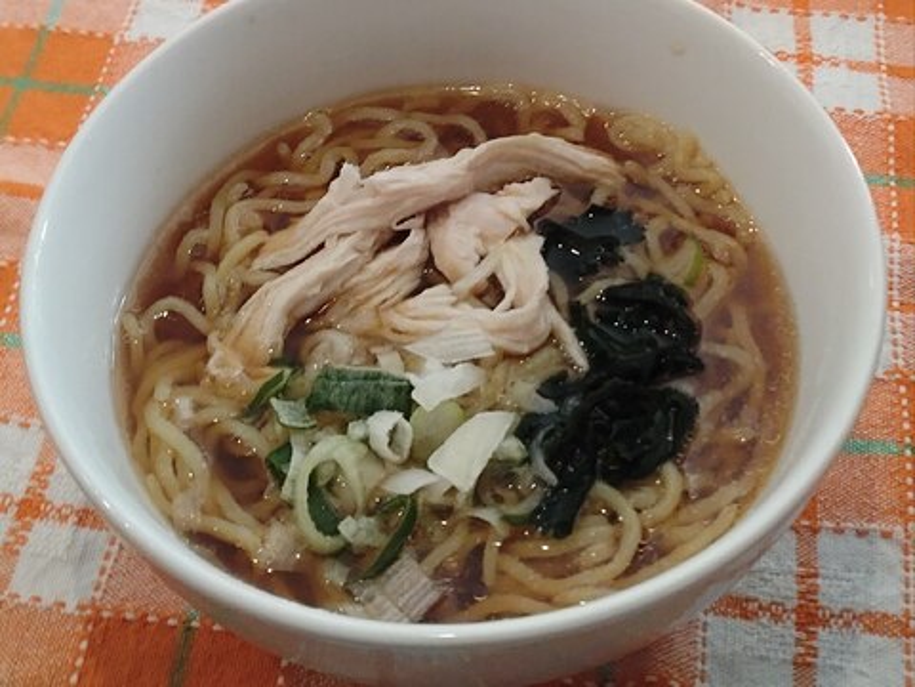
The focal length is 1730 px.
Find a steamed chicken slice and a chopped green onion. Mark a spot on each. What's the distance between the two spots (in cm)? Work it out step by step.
Steamed chicken slice: pixel (429, 191), depth ~ 39.5 cm
Chopped green onion: pixel (359, 392), depth ~ 36.0 cm
Difference in the image plane ~ 4.7 cm
Depth difference = 39.5 - 36.0 = 3.5 cm
Total distance = sqrt(difference in the image plane**2 + depth difference**2) = sqrt(4.7**2 + 3.5**2) = 5.9 cm
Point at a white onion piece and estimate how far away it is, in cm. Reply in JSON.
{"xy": [397, 594], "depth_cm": 34.1}
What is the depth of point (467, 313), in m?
0.375
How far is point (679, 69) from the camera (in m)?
0.398
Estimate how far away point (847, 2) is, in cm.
49.5
